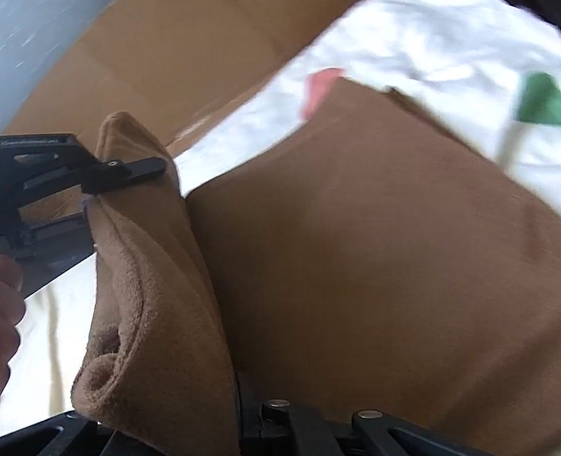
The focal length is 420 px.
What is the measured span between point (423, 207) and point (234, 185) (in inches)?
6.91

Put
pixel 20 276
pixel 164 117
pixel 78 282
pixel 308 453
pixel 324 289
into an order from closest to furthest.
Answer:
pixel 308 453 < pixel 20 276 < pixel 324 289 < pixel 78 282 < pixel 164 117

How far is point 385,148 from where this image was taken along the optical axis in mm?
285

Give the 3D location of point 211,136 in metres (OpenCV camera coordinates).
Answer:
(-0.079, -0.109, 0.490)

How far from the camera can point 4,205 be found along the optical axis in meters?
0.196

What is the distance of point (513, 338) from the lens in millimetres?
166

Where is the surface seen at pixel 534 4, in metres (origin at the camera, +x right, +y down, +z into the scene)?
(0.201, -0.180, 0.252)

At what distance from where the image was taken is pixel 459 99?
0.919 ft

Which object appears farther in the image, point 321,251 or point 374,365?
point 321,251

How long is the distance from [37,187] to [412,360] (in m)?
0.214

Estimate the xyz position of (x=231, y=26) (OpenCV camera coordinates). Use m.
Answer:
(-0.055, -0.257, 0.492)

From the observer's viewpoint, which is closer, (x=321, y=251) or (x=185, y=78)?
(x=321, y=251)

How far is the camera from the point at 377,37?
385 millimetres

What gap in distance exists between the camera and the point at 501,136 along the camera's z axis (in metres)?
0.239

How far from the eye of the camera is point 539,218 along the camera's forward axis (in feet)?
0.645

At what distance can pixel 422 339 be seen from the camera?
0.195 metres

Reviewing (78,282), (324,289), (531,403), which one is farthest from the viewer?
(78,282)

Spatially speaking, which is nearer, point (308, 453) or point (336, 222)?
point (308, 453)

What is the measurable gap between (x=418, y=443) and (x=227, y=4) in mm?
515

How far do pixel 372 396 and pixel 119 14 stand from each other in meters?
0.525

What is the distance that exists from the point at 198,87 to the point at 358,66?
0.263 m

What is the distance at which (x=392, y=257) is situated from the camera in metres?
0.235

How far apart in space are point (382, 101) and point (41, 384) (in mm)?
470
